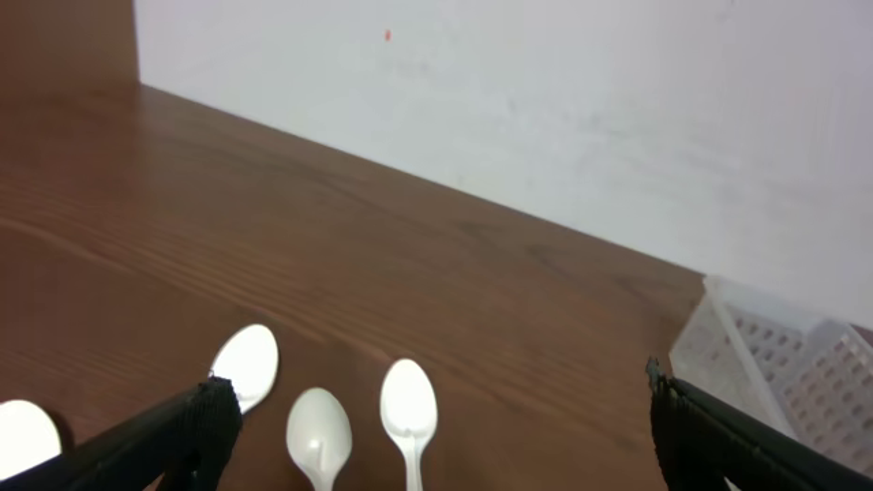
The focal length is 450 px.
Which direction, right or left in the image, do you nudge the white plastic utensil at pixel (x=247, y=359) to move it nearer the spoon at pixel (x=407, y=404)? Answer: right
Pulling the white plastic utensil at pixel (x=247, y=359) to centre it in the picture: is the leading edge its left or right side? Answer: right
